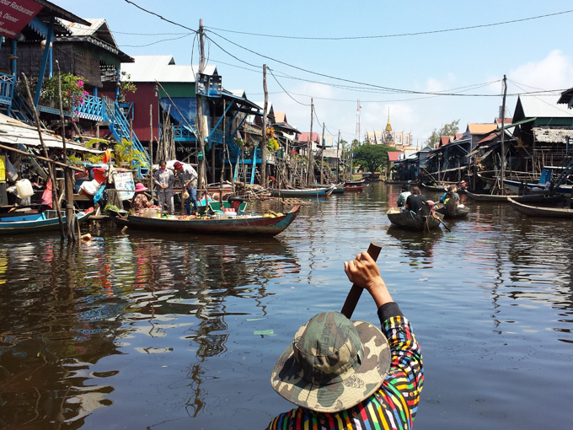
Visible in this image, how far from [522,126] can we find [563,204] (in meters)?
12.3

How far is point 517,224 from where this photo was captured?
1960 cm

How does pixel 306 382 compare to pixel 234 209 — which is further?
pixel 234 209

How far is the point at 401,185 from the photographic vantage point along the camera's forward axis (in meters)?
65.9

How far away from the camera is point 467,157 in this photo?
163 feet

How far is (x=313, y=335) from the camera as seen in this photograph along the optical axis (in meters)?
1.89

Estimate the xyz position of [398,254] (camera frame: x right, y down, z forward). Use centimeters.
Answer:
(252, 88, 1246)

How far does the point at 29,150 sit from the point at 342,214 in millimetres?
12798

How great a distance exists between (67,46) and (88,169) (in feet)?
24.7

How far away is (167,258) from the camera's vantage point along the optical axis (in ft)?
38.2

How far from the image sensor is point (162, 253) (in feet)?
40.6

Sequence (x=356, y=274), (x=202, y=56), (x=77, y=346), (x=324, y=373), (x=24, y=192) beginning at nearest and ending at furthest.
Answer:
(x=324, y=373)
(x=356, y=274)
(x=77, y=346)
(x=24, y=192)
(x=202, y=56)

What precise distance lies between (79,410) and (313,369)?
118 inches

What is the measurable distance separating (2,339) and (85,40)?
20183 mm

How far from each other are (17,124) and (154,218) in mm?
4955

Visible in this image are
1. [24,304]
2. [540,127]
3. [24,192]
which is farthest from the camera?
[540,127]

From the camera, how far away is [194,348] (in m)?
5.60

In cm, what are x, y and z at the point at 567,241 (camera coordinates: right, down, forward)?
(758, 72, 1476)

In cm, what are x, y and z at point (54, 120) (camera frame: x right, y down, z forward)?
(-872, -356, 2129)

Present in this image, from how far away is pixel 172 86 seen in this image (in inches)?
1294

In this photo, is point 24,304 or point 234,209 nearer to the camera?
point 24,304

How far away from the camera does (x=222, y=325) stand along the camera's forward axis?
6.46 metres
